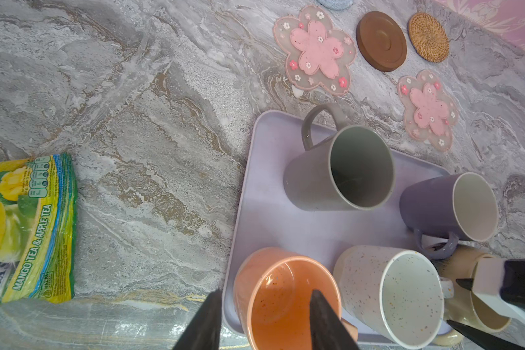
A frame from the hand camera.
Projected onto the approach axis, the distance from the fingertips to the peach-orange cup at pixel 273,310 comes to 11 cm.
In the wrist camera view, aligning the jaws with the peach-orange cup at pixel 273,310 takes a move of 1 cm right and 17 cm down.
